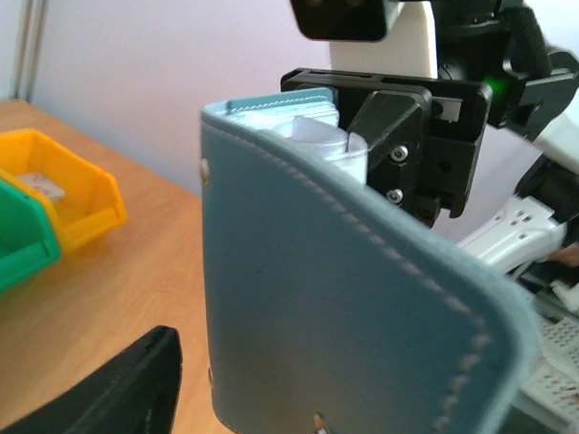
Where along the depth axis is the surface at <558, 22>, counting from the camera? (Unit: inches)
21.9 in.
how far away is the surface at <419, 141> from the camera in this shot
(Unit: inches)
6.3 in.
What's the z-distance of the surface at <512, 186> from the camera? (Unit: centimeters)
66.6 cm.
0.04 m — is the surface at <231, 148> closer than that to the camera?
No.
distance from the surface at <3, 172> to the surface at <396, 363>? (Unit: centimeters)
49.9 cm.
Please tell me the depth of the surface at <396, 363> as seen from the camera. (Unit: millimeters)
64 mm.
